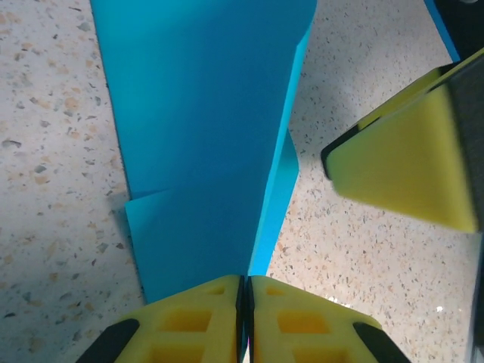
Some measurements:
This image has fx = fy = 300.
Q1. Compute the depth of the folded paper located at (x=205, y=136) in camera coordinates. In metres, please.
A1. 0.124m.

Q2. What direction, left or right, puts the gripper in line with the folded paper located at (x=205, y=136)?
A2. Left.

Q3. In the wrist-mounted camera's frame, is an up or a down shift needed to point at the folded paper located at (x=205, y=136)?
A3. Up.

